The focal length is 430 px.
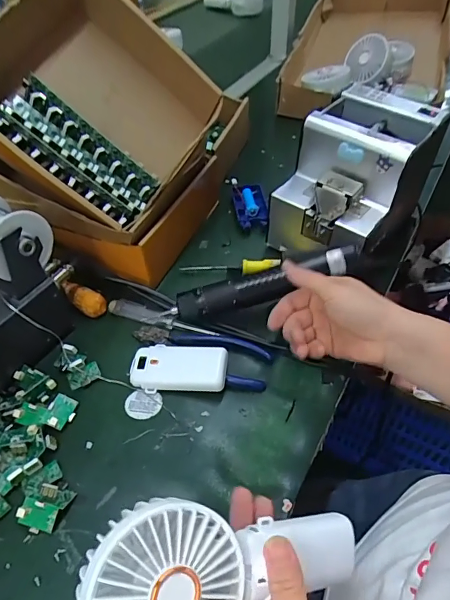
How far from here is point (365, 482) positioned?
0.464 meters

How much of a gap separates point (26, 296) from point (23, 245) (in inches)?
2.00

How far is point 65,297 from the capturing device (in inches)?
19.12

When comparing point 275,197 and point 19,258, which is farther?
point 275,197

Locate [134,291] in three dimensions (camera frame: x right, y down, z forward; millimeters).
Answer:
(-102, -8, 490)

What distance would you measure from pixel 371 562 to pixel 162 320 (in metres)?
0.303

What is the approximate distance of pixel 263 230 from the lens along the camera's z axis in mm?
566

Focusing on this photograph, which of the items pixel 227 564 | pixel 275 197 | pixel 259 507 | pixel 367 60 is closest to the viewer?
pixel 227 564

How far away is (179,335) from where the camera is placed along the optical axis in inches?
17.86

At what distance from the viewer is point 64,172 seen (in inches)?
17.43

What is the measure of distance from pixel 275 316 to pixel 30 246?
232mm

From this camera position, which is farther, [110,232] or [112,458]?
[110,232]

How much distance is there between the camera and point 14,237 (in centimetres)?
38.4

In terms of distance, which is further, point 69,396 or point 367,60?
point 367,60

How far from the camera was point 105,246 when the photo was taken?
18.73 inches

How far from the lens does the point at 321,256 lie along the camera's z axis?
0.444 m

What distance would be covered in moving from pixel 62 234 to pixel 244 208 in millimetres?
240

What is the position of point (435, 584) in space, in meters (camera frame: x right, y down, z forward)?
(0.134, 0.182, 0.256)

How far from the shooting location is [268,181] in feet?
2.295

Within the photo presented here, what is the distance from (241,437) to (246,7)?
1.192m

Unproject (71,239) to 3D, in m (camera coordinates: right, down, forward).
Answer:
(-0.169, -0.065, 0.487)

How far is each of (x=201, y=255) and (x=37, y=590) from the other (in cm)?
37.6

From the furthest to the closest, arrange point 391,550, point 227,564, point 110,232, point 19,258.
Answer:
point 110,232
point 19,258
point 391,550
point 227,564
